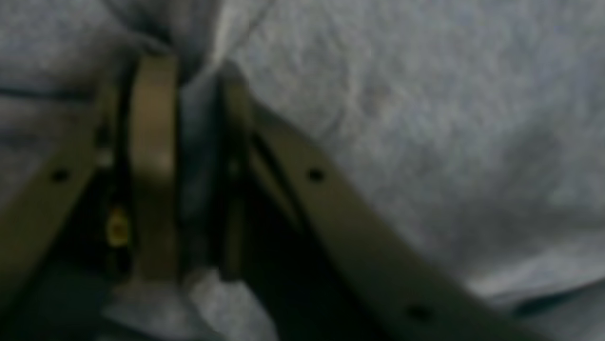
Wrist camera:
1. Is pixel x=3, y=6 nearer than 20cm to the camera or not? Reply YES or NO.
YES.
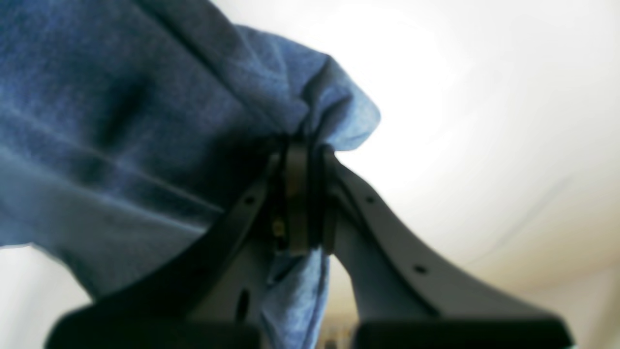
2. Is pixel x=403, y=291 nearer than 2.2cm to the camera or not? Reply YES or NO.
NO.
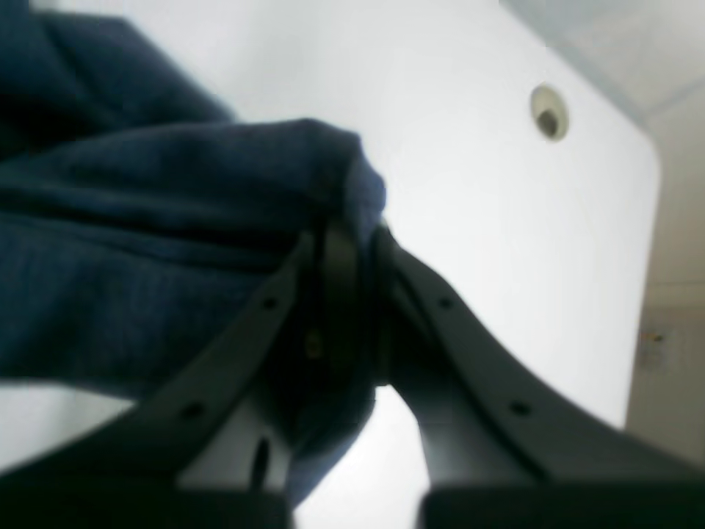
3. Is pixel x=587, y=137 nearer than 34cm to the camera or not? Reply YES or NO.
NO.
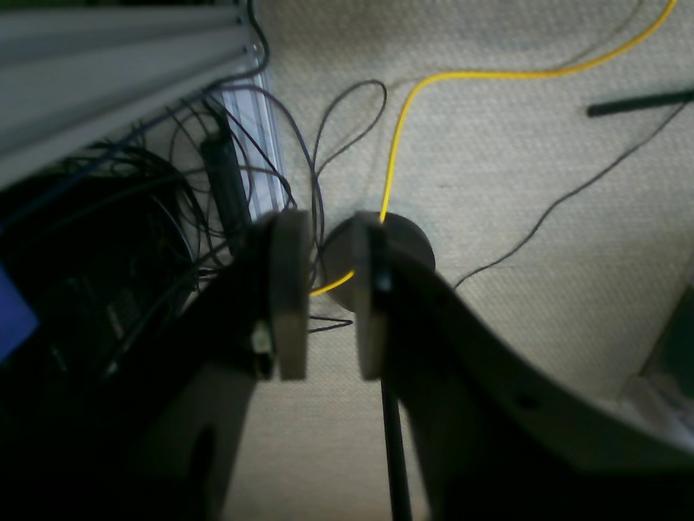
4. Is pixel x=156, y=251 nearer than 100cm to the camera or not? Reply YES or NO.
YES.
